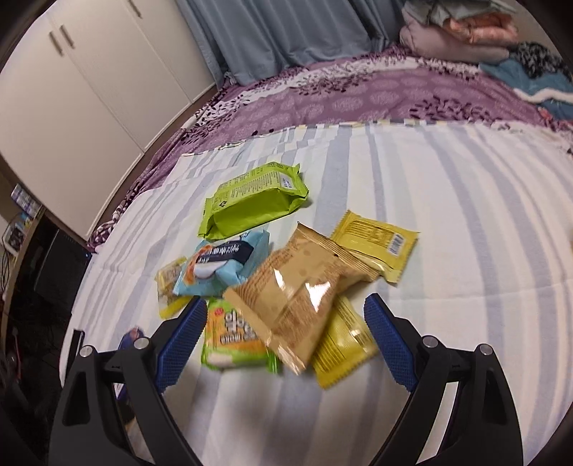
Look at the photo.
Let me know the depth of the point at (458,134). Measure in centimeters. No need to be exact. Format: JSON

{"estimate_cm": 25}

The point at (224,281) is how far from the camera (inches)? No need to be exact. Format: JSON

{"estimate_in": 7}

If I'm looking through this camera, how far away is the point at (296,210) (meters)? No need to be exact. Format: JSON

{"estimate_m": 0.26}

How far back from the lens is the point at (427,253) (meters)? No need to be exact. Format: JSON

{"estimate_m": 0.16}

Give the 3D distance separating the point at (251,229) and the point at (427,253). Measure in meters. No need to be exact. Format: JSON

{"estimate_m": 0.20}

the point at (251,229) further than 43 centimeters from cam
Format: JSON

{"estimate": false}

